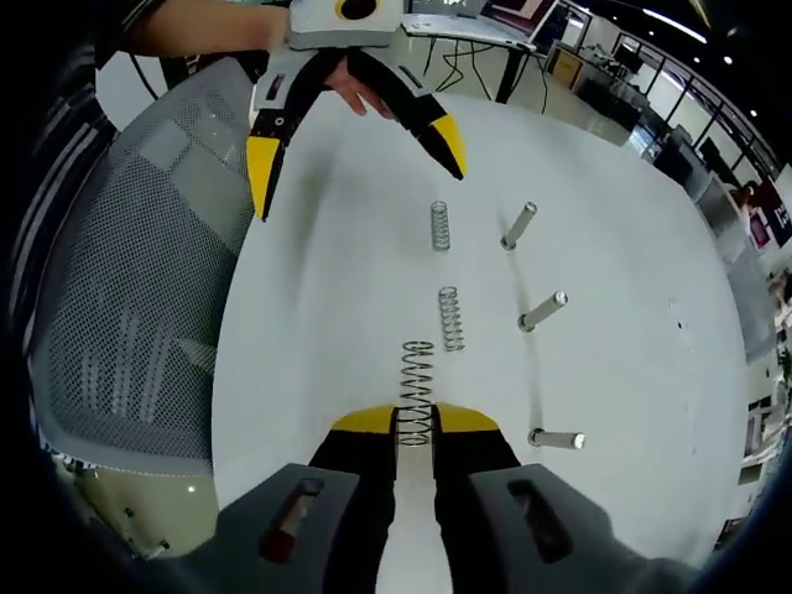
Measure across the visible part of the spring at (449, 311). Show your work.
Real size ≈ 5.4 cm
Edge pixels: (446, 287), (455, 350)
Size in the image = √((455 − 446)² + (350 − 287)²) = 64 px
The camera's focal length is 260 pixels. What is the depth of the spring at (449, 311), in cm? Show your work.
Distance = focal length × real size / size in the image = 260 × 5.4 / 64 = 21.9 cm
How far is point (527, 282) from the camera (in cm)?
23.4
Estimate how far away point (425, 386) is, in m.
0.187
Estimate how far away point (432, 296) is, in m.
0.219
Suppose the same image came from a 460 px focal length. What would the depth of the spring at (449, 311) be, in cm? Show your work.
Distance = focal length × real size / size in the image = 460 × 5.4 / 64 = 38.8 cm
